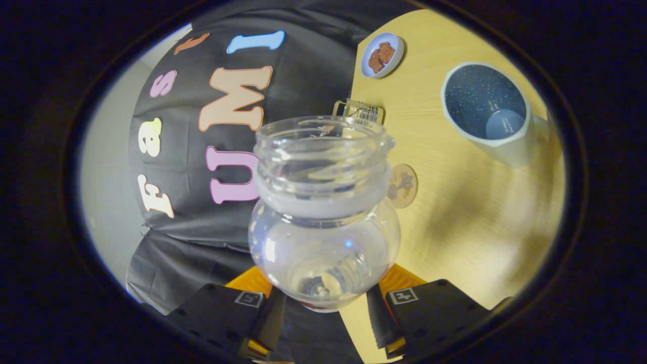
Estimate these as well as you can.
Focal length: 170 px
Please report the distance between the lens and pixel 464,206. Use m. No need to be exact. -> 0.15 m or so.
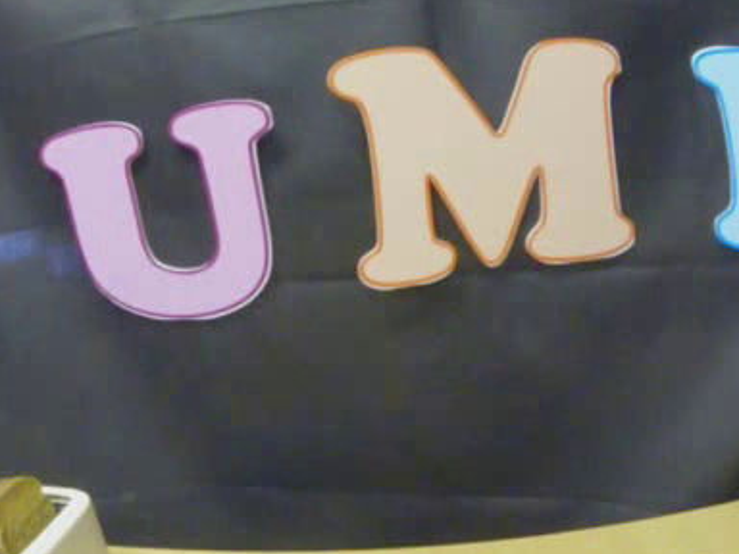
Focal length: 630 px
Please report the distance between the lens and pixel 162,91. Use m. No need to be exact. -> 0.71 m or so.
